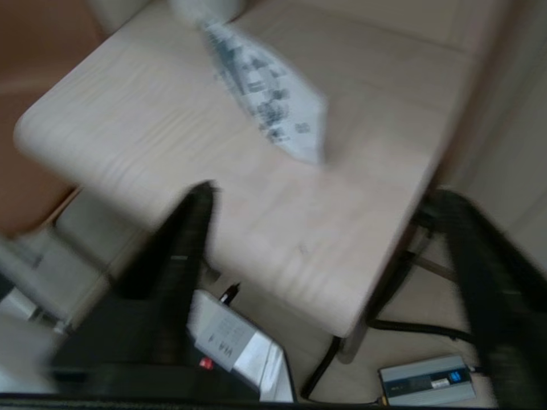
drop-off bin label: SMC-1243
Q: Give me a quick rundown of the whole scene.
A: A pale wood-look tabletop fills the middle of a blurry view, with a white packet with dark printing lying on it. Dark gripper fingers come in from both sides, and a brown seat is at the upper left. Below the table there are some electronics-like boxes and black cables on the floor.
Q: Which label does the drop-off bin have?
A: The drop-off bin is labelled SMC-1243.
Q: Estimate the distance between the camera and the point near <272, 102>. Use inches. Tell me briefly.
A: Its depth is about 14.3 in.
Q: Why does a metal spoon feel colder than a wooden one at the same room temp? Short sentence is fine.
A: Metal conducts heat away from your hand faster than wood does.
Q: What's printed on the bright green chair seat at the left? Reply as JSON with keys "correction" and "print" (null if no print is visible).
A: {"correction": "the seat-like surface at the left is brown, not bright green", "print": null}
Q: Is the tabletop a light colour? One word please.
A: Yes
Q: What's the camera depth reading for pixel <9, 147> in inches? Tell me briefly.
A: That's 35.0 in.
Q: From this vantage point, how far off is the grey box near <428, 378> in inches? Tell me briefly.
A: The grey box near <428, 378> sits about 38.1 in away.
